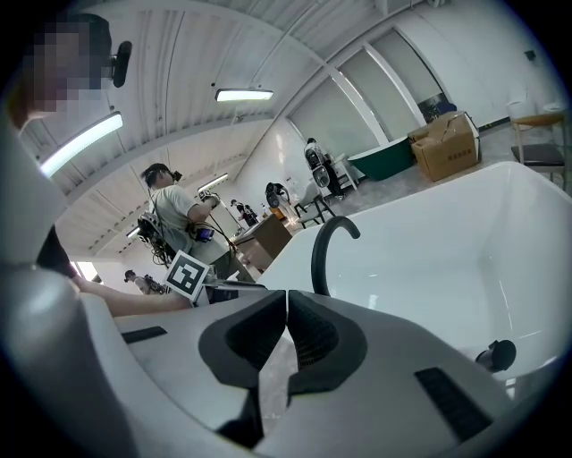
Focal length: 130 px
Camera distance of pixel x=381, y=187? 2.12 m.
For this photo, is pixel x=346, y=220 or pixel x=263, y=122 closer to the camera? Pixel x=346, y=220.
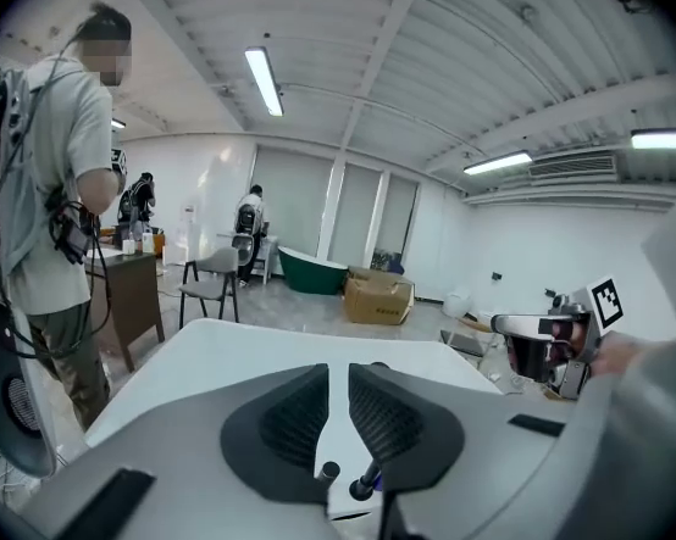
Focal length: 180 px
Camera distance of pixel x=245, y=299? 2.41 m.
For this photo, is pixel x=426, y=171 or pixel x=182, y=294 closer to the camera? Pixel x=182, y=294.
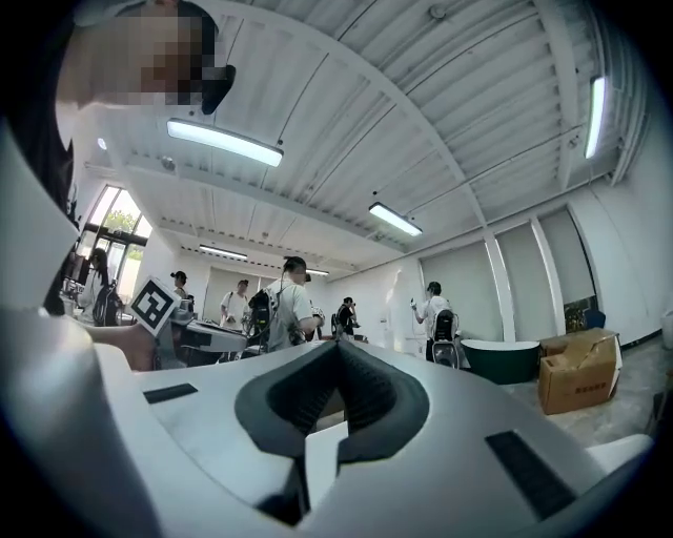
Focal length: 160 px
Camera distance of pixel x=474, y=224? 2.52 m.
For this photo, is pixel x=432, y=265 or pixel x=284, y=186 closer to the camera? Pixel x=284, y=186.
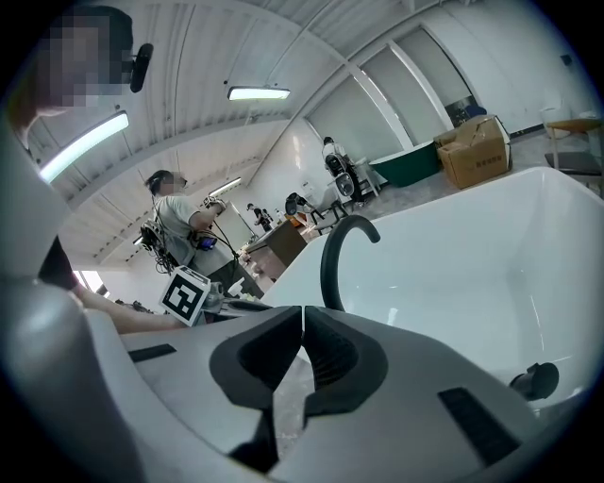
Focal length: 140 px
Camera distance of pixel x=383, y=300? 0.76 m.
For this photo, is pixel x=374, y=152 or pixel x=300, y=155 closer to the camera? Pixel x=374, y=152.
